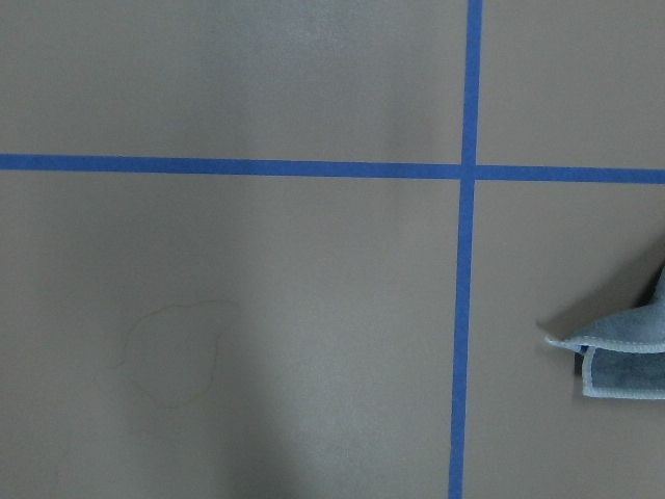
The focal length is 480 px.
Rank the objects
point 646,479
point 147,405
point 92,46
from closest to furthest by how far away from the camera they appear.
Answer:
point 92,46 < point 147,405 < point 646,479

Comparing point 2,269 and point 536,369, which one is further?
point 536,369

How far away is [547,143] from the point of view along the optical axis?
1.084 ft

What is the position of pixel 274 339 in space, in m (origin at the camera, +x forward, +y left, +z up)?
(0.329, 0.040, -0.063)

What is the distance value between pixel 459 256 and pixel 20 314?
0.974ft

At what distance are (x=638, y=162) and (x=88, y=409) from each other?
415mm

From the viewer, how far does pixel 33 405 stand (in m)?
0.321

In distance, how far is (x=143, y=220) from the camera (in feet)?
1.039

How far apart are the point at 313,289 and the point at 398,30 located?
0.182 m

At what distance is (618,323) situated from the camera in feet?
1.045

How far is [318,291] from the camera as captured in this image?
328 mm

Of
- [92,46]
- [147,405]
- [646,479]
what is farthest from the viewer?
[646,479]

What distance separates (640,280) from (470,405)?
0.152 meters

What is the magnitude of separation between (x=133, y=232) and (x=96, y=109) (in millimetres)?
82

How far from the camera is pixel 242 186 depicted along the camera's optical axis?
0.319 meters

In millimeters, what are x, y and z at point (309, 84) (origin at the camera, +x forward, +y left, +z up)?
(317, 16, 108)

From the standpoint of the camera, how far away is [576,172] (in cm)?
33.3

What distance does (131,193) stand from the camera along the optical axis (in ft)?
1.033

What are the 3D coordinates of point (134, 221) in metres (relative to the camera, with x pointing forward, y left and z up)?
(0.316, 0.131, 0.017)

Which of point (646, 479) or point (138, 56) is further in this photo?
point (646, 479)

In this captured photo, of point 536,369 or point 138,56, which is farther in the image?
point 536,369

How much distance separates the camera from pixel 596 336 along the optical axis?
0.314m
